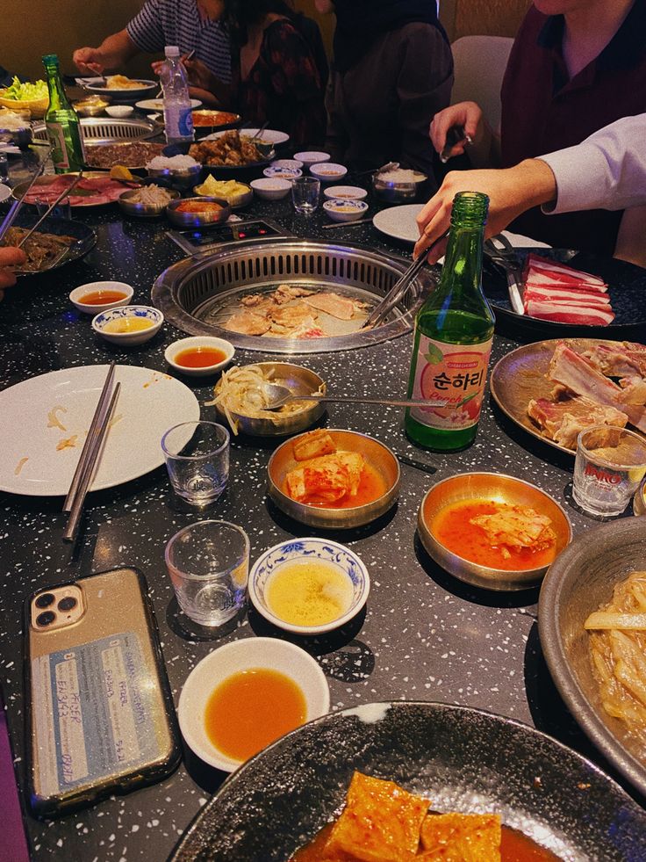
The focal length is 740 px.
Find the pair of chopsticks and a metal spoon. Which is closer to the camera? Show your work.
Pair of chopsticks: at (89, 455), depth ~ 55.4 cm
Metal spoon: at (287, 397), depth ~ 61.6 cm
Compare the depths: 55.4 < 61.6
Closer to the camera: pair of chopsticks
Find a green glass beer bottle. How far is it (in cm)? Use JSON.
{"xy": [453, 337], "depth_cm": 55.4}
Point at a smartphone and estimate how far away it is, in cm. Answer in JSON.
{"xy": [94, 692], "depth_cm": 40.8}
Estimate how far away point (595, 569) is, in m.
0.451
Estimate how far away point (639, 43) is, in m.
0.878
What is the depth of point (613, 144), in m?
0.751
